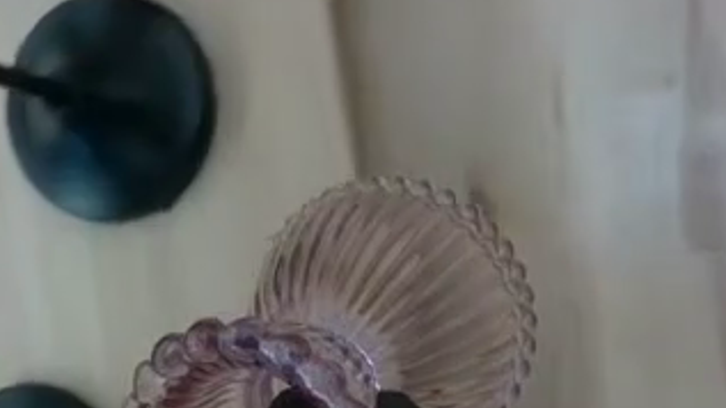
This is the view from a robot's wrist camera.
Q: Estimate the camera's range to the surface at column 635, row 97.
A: 245 mm
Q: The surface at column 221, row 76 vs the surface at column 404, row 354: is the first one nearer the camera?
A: no
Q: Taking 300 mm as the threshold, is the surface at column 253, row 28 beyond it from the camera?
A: no
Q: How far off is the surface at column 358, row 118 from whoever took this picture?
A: 261 mm
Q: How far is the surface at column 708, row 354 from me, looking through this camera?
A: 239 mm
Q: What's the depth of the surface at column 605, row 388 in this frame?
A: 243 mm
